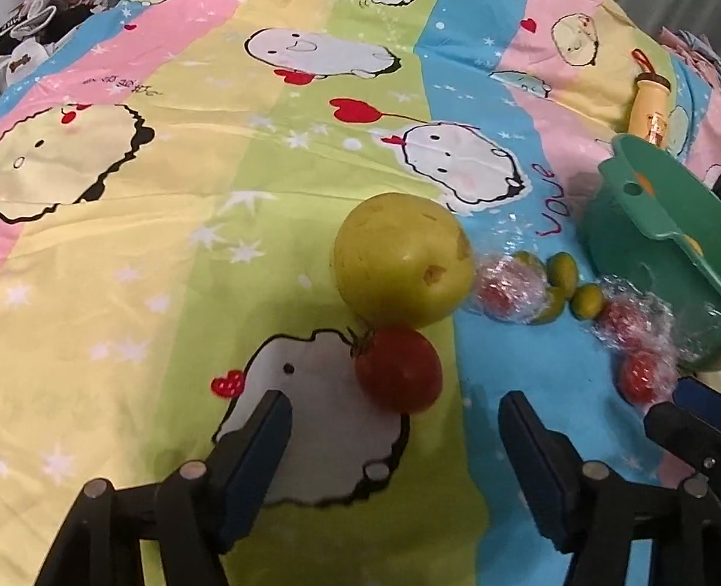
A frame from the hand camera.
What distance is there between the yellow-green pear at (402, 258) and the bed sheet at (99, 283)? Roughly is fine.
about 13cm
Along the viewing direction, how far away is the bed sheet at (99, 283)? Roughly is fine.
about 14cm
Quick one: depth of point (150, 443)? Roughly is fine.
about 11cm
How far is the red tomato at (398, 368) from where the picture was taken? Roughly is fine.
about 12cm
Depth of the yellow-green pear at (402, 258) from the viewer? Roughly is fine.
about 12cm
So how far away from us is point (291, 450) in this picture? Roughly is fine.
about 12cm
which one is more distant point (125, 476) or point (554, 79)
point (554, 79)
